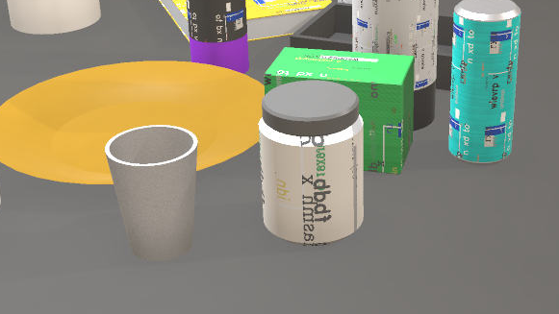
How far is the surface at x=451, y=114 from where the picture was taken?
roughly 0.866 m

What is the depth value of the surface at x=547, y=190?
roughly 0.825 m

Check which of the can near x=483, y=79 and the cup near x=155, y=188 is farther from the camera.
the can

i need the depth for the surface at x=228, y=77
roughly 1.005 m

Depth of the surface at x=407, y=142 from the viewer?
roughly 0.880 m

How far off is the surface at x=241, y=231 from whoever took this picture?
roughly 0.787 m

